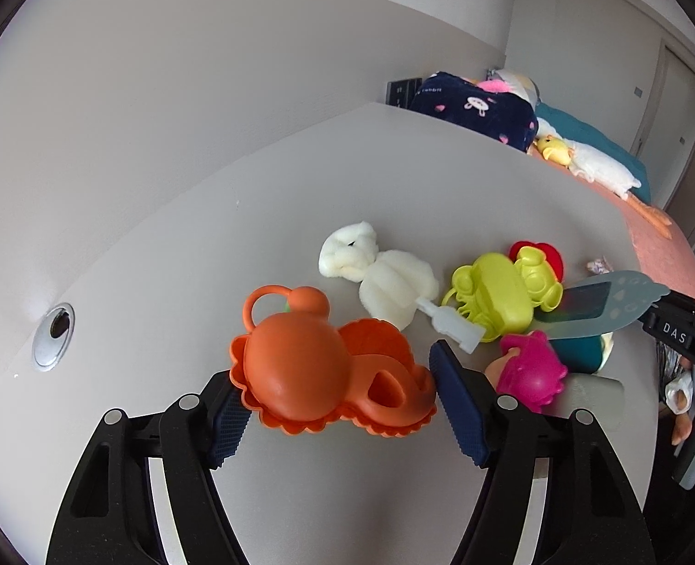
Q: In this picture, how far from the camera is the spot at (344, 320)?
A: 16.3 cm
Q: Which one's further back, the spot at (471, 297) or the spot at (182, 155)?
A: the spot at (182, 155)
Q: Measure how far the spot at (344, 320) and the spot at (182, 155) are from each other.
A: 22.0 cm
Q: I need to know: is the spot at (500, 188) over 47 cm from the camera?
A: no
Q: Give me the depth of the spot at (456, 258).
A: 20.0 cm
